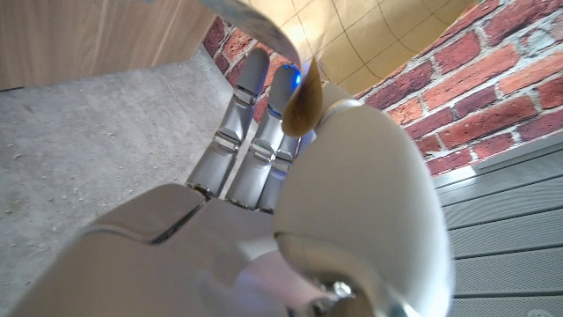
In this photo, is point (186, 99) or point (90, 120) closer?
point (90, 120)

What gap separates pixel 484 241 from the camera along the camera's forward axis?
1.07 meters

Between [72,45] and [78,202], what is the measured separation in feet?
0.98

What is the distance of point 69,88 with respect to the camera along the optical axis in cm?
46.4

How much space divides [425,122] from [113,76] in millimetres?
907

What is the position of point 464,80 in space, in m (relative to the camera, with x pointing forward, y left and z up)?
(0.507, -0.466, 0.203)

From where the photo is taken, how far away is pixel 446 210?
1341 mm

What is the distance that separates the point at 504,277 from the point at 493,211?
0.39m

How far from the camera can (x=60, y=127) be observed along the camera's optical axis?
1.401ft

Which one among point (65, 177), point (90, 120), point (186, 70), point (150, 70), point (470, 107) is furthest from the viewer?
point (186, 70)

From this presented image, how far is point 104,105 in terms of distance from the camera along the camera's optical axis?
50.1 cm

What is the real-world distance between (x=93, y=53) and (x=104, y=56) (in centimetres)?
2.9

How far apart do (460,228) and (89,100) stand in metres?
1.79

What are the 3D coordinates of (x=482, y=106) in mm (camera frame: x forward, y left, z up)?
(532, -537, 149)

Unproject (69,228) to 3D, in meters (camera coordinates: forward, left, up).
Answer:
(0.387, 0.427, -0.115)

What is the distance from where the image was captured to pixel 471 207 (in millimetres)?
1244

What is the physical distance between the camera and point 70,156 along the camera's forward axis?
16.67 inches

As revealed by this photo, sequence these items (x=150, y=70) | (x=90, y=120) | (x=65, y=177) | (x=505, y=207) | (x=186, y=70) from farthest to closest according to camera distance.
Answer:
(x=505, y=207) > (x=186, y=70) > (x=150, y=70) > (x=90, y=120) > (x=65, y=177)

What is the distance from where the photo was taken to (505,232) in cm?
103.8

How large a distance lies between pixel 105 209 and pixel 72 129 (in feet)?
0.60

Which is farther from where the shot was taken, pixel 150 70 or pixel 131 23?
pixel 150 70

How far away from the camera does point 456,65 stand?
49.7 centimetres

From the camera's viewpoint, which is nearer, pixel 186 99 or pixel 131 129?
pixel 131 129
